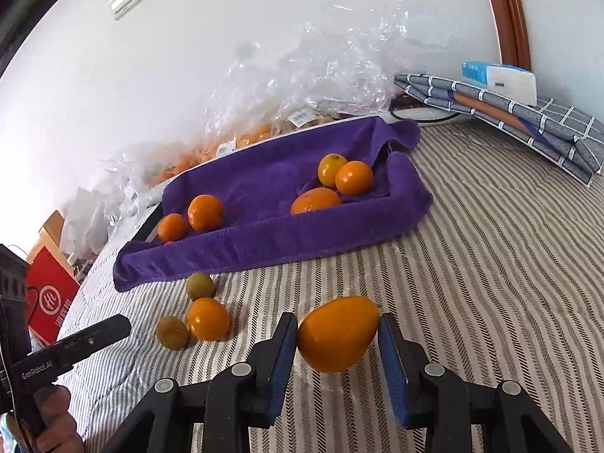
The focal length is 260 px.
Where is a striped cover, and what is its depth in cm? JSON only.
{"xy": [518, 281], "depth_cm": 14.3}
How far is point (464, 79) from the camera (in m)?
0.38
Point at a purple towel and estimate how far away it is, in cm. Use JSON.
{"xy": [258, 183], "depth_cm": 32.8}
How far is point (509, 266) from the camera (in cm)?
15.2
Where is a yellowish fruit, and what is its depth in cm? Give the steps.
Pixel: (336, 335)
Endpoints: (303, 357), (378, 309)
Apparent size = √((378 - 303)² + (357 - 309)²) = 89 px
Physical size ≈ 4.2 cm
Depth = focal length · physical size / apparent size = 260 · 4.2 / 89 = 12.3 cm
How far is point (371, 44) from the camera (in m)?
0.28
